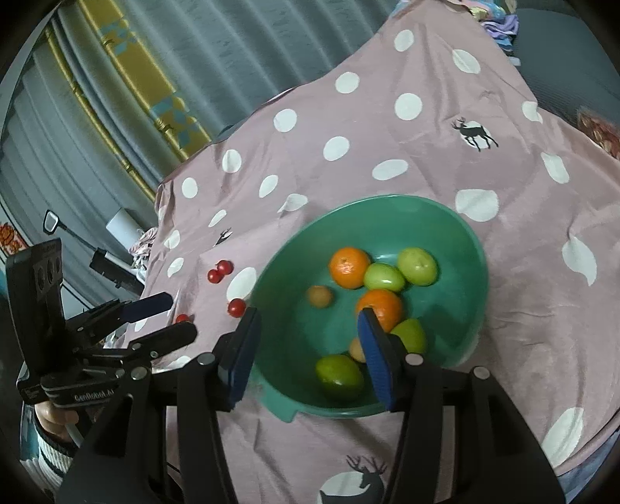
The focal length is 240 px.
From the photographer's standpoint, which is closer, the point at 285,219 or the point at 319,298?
the point at 319,298

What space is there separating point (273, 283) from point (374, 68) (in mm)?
560

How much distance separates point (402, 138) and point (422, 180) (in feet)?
0.542

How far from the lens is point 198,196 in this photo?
70.4 centimetres

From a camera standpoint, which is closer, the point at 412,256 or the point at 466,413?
the point at 466,413

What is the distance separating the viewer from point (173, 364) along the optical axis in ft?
1.067

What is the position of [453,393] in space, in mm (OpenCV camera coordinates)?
(50, 49, 61)

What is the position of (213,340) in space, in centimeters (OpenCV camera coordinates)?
(-15.1, 13.4, 32.8)

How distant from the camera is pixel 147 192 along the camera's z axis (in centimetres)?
107.8

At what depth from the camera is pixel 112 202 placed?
108.2cm

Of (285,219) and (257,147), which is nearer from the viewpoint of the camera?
(285,219)

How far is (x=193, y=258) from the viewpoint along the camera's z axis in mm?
564

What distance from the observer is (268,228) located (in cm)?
40.9

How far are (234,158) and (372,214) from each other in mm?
543

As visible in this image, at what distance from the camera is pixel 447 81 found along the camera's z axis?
13.03 inches

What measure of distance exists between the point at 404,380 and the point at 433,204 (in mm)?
160

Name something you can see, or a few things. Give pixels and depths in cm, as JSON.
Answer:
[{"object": "green bowl", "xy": [471, 248], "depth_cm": 14.3}, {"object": "cherry tomatoes", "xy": [220, 270], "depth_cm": 42.8}]

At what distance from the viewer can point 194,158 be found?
2.176ft
